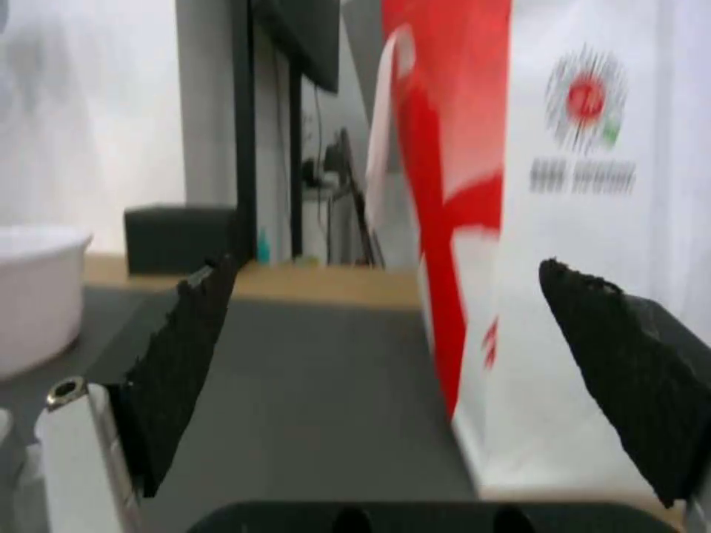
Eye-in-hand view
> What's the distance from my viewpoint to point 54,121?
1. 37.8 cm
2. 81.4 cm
2
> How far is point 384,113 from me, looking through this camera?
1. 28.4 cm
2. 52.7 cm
1
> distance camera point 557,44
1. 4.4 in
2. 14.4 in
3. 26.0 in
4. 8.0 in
4
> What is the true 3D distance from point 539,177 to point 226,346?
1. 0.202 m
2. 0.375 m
2
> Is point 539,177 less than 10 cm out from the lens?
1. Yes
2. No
2
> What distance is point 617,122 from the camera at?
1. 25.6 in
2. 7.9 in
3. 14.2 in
2
